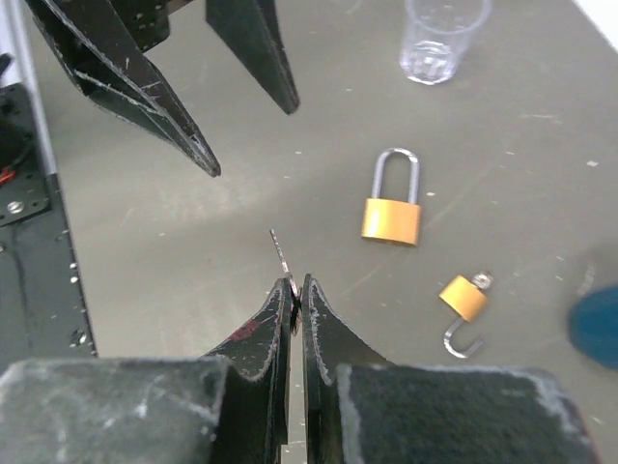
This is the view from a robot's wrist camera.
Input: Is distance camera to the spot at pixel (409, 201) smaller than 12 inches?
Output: no
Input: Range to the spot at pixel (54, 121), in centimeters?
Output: 49.2 centimeters
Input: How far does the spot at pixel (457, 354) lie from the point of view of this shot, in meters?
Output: 0.369 meters
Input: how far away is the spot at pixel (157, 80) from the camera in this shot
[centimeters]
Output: 16.3 centimeters
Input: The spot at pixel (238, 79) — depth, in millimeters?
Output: 491 millimeters
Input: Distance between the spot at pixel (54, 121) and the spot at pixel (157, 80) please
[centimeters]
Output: 43.3 centimeters
